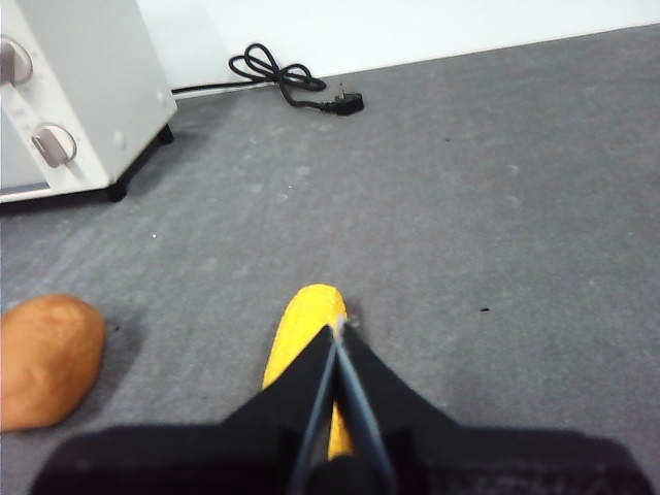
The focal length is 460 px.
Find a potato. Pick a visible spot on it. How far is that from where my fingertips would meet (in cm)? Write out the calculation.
Where the fingertips would meet: pixel (337, 335), depth ≈ 13.4 cm
Potato: pixel (46, 360), depth ≈ 24.7 cm
Ahead = object depth − fingertip depth = 24.7 − 13.4 = 11.3 cm
Right of the fingertips ≈ -15.4 cm
Down from the fingertips ≈ 3.5 cm
Total distance = √(ahead² + right² + down²) = √(11.3² + (-15.4)² + 3.5²) = 19.4 cm
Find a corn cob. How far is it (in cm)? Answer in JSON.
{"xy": [303, 330], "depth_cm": 23.7}
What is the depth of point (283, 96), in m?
0.683
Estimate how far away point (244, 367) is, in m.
0.279
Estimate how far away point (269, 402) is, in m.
0.086
